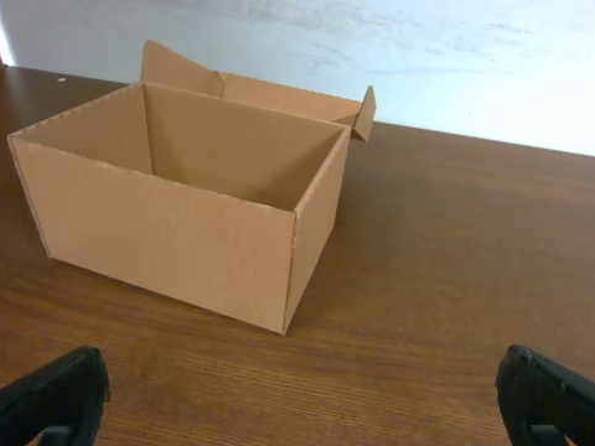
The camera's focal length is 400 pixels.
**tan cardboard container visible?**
Yes

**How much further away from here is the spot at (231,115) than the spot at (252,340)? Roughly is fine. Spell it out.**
Seven centimetres

